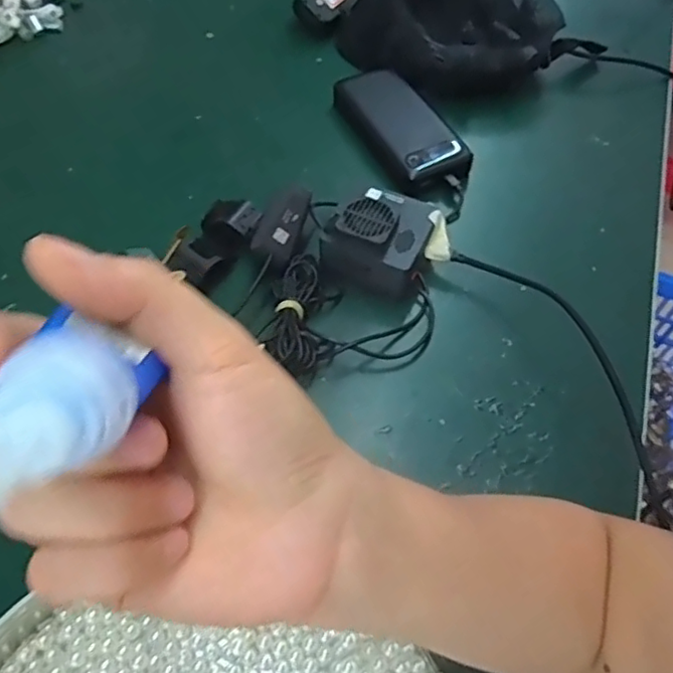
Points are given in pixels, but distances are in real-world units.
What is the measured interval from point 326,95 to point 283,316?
0.29 meters

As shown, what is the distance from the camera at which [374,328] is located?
1.604 ft

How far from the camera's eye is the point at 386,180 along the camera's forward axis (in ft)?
1.86

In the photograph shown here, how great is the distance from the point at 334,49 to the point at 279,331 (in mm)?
378

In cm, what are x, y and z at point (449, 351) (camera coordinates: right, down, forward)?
(8.9, 1.0, 47.2)

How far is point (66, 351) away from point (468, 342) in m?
0.38

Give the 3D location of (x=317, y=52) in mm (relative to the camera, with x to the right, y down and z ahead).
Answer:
(-20, -313, 654)

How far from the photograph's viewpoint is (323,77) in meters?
0.64

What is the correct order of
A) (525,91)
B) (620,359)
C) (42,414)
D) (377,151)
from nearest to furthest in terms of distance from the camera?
(42,414), (620,359), (377,151), (525,91)

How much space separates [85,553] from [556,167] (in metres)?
0.55

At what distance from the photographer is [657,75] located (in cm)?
62.4

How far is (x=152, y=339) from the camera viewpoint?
16.5cm

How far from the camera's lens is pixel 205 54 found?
0.66 metres

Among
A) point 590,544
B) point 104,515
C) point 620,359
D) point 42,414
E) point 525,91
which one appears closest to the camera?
point 42,414

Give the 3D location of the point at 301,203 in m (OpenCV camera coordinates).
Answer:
(-0.027, -0.108, 0.487)

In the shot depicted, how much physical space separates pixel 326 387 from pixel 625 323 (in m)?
0.24

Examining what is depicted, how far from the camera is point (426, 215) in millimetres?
480

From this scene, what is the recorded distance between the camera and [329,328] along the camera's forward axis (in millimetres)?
492

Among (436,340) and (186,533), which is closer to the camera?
(186,533)

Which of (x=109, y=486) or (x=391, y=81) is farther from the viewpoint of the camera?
(x=391, y=81)

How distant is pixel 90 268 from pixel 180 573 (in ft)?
0.29

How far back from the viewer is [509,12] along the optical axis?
654 mm
